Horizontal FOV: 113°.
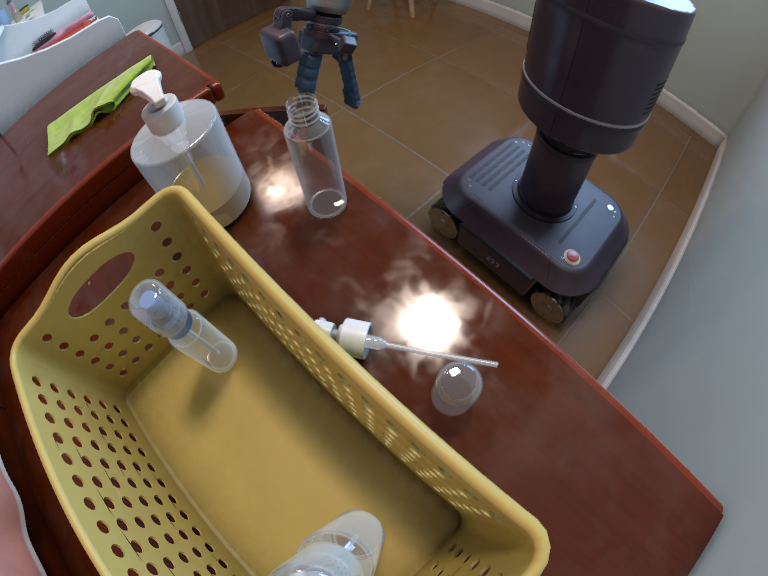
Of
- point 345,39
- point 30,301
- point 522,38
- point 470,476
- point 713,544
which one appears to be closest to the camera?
point 470,476

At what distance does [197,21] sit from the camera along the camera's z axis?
1842 mm

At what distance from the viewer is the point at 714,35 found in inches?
40.31

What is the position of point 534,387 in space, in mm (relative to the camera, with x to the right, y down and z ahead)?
(108, 71, 258)

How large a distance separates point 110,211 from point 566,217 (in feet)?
3.312

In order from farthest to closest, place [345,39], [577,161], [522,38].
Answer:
[522,38]
[577,161]
[345,39]

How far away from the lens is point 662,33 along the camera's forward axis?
0.405 metres

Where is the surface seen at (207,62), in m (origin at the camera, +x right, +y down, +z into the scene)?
(-1.025, -1.310, 1.838)

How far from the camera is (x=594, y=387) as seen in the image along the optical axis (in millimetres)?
254

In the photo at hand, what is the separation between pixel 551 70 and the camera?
0.581 meters

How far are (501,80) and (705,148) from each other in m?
1.100

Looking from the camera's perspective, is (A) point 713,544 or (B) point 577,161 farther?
(B) point 577,161

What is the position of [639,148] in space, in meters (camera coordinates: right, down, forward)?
(1.110, -0.606, 1.364)

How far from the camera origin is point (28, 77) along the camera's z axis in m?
0.417

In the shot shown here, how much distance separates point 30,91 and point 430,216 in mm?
1088

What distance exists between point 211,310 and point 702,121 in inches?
86.88

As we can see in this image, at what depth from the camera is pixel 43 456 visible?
0.136 metres

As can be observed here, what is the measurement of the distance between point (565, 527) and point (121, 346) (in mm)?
342

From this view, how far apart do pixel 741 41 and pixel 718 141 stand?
0.553m

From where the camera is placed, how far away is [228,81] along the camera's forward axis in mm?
1703

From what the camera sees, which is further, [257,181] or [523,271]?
[523,271]

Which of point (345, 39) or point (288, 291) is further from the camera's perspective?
point (345, 39)

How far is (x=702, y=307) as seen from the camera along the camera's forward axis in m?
0.587
